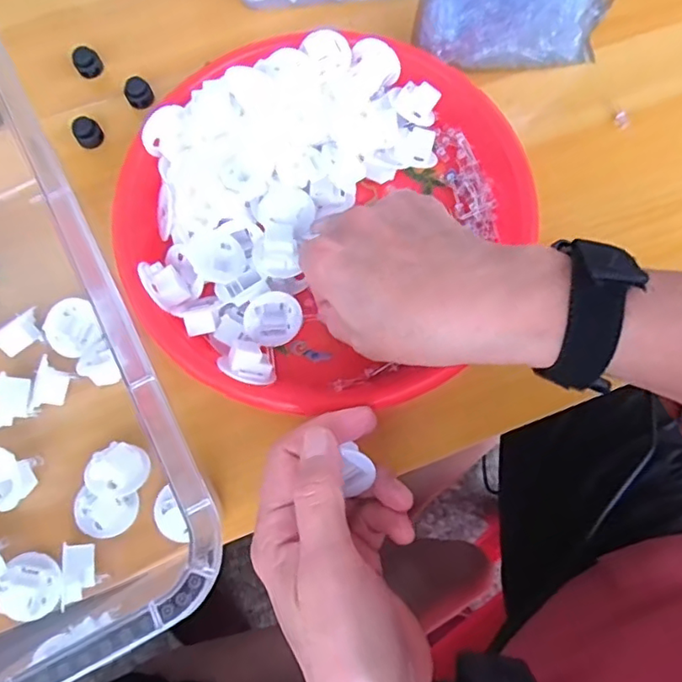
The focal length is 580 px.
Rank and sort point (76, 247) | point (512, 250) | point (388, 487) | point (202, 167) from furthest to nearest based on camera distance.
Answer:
1. point (202, 167)
2. point (388, 487)
3. point (512, 250)
4. point (76, 247)

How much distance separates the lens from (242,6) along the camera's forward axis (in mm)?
408

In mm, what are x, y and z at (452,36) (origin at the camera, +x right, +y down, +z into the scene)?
(69, -188, 355)

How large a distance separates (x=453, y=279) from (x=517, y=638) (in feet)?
0.819

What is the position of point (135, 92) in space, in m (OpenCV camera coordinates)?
(-0.134, -0.162, 0.374)

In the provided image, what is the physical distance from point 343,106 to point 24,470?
11.00 inches

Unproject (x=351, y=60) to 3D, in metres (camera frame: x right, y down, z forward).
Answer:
(0.007, -0.178, 0.364)

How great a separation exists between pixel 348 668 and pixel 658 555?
0.791 feet

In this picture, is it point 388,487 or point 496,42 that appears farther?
point 496,42

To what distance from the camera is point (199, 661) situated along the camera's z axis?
521 millimetres

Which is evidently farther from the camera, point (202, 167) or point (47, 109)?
point (47, 109)

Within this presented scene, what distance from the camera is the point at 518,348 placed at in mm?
226

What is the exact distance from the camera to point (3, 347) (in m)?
0.326

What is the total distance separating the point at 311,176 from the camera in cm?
34.4

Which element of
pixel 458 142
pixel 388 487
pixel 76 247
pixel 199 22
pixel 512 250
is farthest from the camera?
pixel 199 22

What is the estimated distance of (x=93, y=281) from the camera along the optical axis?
20.2 cm

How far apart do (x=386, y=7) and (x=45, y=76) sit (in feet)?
0.770

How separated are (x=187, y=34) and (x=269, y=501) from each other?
0.336 m

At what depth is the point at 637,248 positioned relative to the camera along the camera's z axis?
1.170 ft

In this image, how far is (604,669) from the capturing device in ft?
0.973

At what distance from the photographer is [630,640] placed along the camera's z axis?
0.998 feet

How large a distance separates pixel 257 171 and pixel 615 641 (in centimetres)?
33.1

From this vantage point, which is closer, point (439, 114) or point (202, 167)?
point (202, 167)
